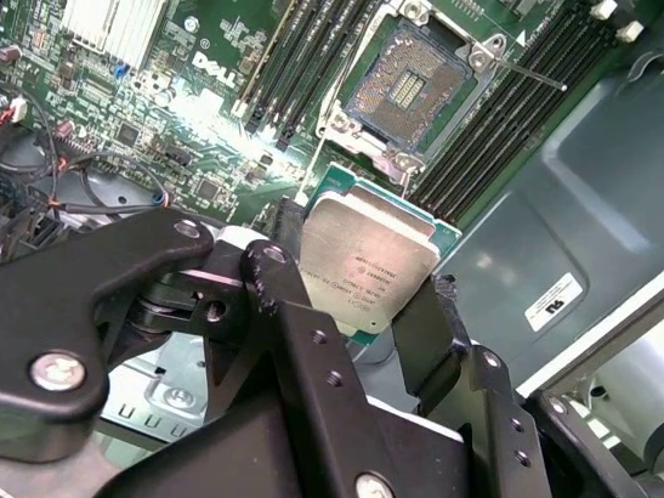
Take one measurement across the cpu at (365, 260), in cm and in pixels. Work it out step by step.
Actual span ≈ 4.2 cm
Edge pixels: (302, 222), (416, 291)
Apparent span = √((416 - 302)² + (291 - 222)²) = 133 px
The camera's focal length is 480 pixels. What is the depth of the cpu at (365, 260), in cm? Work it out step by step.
Depth = focal length · actual span / apparent span = 480 · 4.2 / 133 = 15.2 cm
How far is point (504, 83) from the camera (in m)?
0.276
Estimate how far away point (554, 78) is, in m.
0.272
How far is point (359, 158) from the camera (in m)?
0.305
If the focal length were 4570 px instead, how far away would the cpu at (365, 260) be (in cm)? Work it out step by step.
Depth = focal length · actual span / apparent span = 4570 · 4.2 / 133 = 144.3 cm
